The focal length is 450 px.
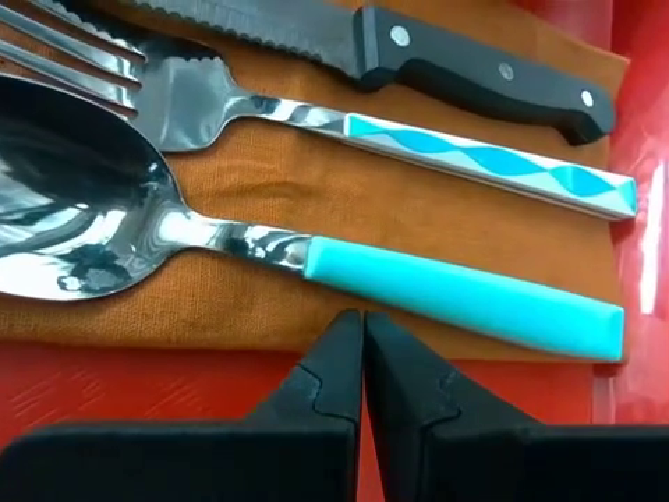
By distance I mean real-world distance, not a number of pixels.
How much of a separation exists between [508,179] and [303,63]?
7.0 centimetres

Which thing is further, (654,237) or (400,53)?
(654,237)

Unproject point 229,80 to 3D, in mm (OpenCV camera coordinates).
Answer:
(-25, -40, 107)

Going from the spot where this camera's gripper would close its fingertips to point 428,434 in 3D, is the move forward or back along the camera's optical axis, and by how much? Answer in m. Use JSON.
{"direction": "back", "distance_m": 0.049}

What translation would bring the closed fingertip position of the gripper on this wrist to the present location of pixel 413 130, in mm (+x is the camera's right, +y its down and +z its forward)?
(13, -53, 15)

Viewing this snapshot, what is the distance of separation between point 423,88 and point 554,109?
5.0cm

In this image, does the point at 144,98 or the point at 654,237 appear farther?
the point at 654,237

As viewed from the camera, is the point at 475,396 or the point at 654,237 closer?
the point at 475,396

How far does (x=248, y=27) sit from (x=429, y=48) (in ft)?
0.166

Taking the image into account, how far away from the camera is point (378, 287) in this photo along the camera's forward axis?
0.111 metres

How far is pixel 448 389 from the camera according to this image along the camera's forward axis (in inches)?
2.64

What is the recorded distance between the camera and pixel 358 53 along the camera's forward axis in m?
0.120

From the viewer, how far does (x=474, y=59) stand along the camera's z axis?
0.440 ft

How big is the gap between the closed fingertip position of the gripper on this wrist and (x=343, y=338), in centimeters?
2.2

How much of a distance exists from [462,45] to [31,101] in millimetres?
111

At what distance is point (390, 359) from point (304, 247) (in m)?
0.037

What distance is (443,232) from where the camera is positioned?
0.131 metres

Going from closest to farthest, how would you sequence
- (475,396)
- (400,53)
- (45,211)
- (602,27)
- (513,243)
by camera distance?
(475,396) → (45,211) → (400,53) → (513,243) → (602,27)

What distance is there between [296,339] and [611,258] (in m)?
0.122

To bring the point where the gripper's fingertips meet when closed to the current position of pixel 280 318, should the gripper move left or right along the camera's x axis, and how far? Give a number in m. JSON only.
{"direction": "left", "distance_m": 0.021}

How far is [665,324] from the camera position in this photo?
15.4 centimetres

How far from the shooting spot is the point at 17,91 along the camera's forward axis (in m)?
0.082

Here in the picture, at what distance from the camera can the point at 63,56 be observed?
0.091m

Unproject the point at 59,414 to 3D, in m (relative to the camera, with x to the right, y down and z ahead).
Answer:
(-0.056, 0.033, 0.089)

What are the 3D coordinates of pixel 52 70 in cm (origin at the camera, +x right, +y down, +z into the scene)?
(-5.6, -3.6, 8.9)

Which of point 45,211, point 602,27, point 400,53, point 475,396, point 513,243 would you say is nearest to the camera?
point 475,396

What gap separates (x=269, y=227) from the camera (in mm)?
104
